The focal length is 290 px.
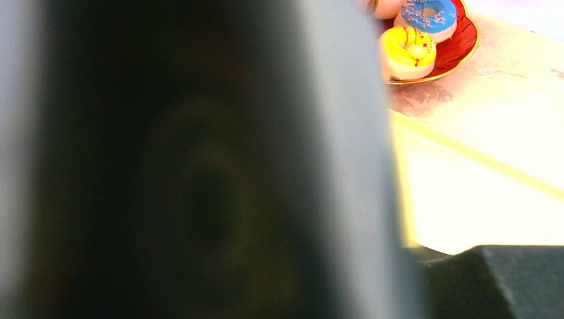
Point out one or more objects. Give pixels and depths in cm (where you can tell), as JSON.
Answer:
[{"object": "blue doughnut", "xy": [428, 13]}, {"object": "yellow doughnut", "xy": [408, 52], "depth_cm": 29.9}]

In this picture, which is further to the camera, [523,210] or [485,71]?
[485,71]

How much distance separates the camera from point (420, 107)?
307 mm

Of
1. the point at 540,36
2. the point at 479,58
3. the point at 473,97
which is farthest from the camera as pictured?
the point at 540,36

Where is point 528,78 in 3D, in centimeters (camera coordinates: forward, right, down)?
(33.4, 28.2, -10.0)

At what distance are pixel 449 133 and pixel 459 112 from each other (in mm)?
34

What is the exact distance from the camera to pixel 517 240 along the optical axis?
0.232 metres

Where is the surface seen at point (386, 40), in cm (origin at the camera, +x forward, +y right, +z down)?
(31.0, 10.6, -13.4)

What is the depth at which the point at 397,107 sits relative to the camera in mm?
306

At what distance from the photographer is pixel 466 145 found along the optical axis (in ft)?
0.928

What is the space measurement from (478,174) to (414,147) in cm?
6.1

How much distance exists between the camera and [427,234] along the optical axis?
0.233 metres

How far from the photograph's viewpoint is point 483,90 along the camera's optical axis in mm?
323

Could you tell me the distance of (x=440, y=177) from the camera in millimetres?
260

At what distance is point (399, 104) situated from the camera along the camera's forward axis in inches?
12.09

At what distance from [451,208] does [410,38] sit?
0.182 m

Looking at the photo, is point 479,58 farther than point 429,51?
Yes

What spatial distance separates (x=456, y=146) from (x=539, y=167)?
0.080 m
